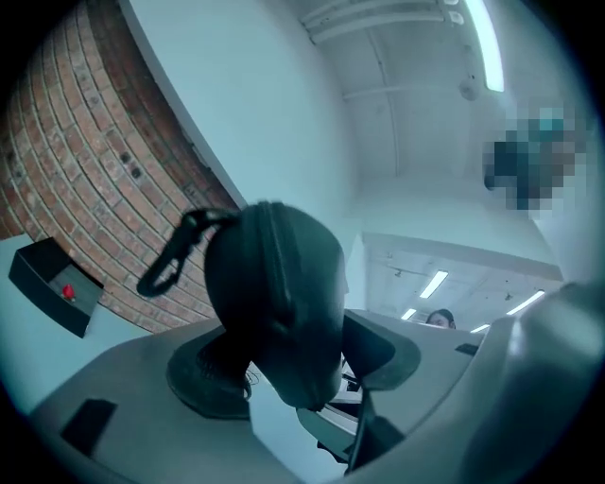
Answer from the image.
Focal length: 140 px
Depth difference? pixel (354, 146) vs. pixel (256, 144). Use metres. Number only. 1.09
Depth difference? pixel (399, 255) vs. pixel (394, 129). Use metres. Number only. 1.07
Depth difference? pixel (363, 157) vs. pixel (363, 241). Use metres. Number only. 0.35
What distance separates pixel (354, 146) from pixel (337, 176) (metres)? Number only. 0.85
